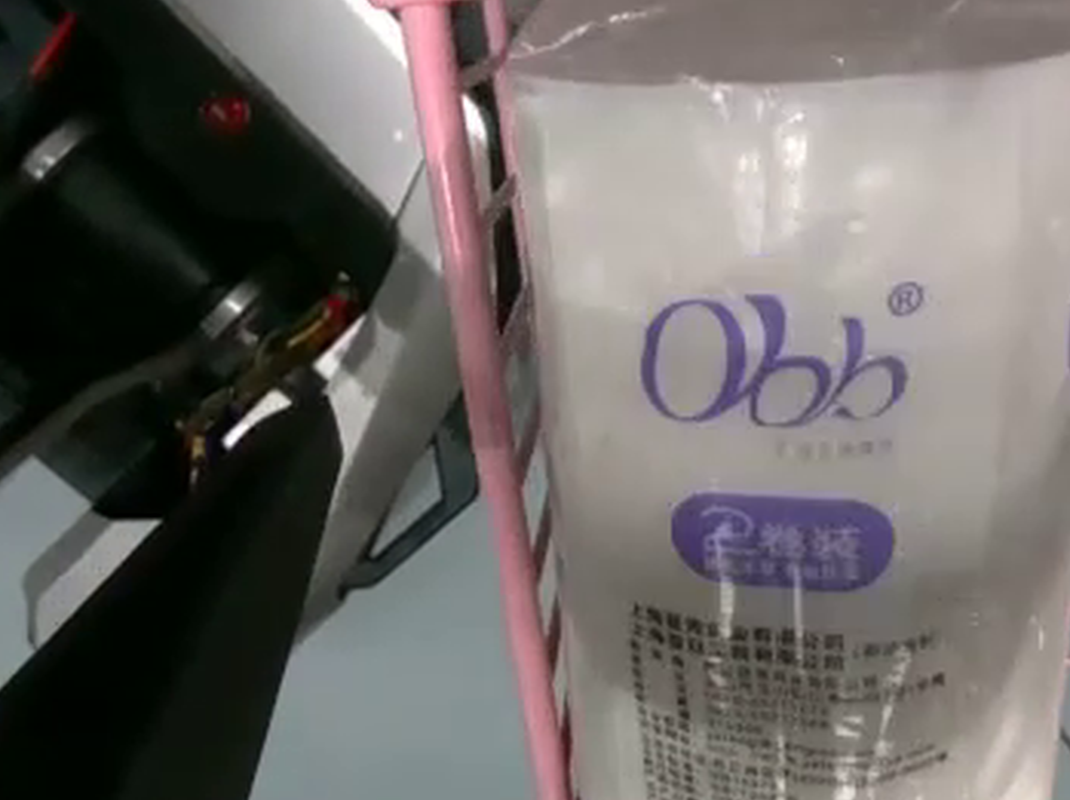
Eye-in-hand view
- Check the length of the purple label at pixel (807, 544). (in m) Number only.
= 0.025
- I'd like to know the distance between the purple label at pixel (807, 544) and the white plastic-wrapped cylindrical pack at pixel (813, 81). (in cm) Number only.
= 4.8
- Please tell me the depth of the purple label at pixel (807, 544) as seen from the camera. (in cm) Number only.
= 11.0
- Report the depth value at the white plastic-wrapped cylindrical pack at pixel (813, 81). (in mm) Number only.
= 90
